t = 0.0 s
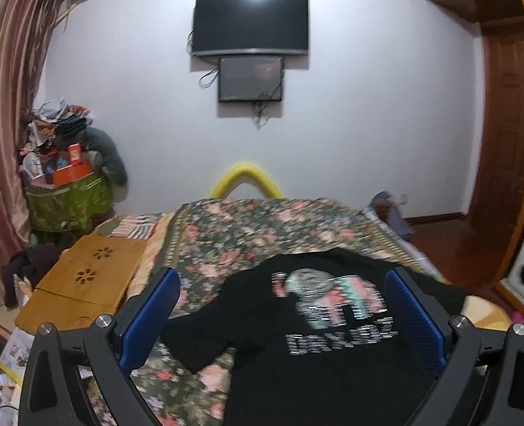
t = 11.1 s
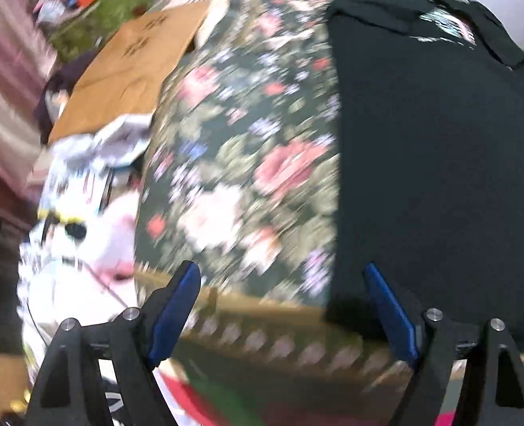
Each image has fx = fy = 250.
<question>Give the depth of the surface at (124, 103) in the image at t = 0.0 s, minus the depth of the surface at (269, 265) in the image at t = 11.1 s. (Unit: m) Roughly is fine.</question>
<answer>1.2 meters</answer>
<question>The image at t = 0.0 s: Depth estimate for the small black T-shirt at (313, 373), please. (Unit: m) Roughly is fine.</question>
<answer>~0.3 meters</answer>
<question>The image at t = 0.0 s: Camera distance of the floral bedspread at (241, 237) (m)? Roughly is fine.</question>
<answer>~0.8 meters</answer>
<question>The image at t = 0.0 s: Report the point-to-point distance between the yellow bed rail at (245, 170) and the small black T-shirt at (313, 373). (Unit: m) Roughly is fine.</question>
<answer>~1.4 meters</answer>
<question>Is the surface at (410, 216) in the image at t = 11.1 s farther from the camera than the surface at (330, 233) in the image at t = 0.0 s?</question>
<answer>no</answer>
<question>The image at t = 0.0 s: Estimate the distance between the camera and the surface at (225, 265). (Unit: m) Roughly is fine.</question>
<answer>~0.7 meters</answer>
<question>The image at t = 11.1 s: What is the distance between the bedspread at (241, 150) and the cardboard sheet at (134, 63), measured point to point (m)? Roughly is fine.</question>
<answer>~0.4 meters</answer>
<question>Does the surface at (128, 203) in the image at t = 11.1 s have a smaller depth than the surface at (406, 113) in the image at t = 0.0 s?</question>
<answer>yes</answer>
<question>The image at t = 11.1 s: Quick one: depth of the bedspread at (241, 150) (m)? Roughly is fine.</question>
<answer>~0.2 meters</answer>
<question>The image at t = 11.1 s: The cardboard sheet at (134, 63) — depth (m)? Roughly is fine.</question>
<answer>~0.4 meters</answer>
